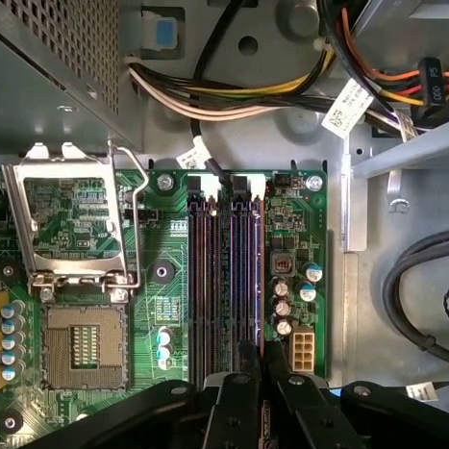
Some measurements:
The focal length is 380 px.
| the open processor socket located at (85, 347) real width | 4.1 centimetres |
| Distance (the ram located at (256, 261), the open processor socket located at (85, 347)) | 9.5 centimetres |
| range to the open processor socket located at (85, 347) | 18.6 centimetres |
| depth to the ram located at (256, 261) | 17.2 centimetres |
